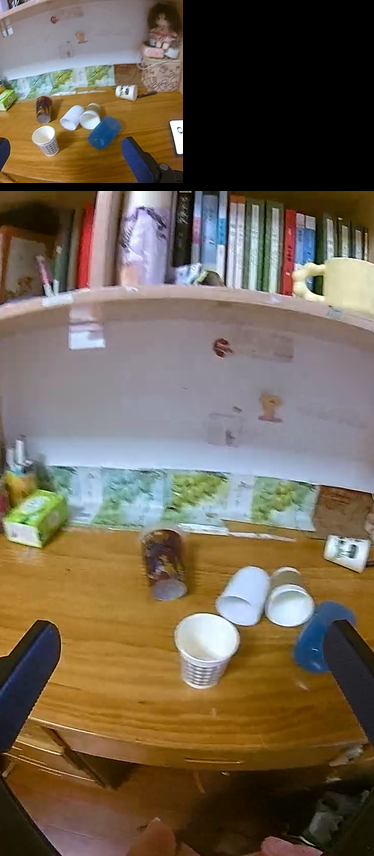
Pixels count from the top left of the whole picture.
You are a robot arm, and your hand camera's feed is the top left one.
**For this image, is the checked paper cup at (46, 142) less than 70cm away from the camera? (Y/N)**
Y

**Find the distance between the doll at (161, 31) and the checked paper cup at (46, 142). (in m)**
0.640m

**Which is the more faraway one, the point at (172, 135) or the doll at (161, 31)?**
The doll at (161, 31)

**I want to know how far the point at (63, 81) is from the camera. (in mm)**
765mm

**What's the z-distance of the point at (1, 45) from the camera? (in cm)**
63.1cm

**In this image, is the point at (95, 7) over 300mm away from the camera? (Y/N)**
Y

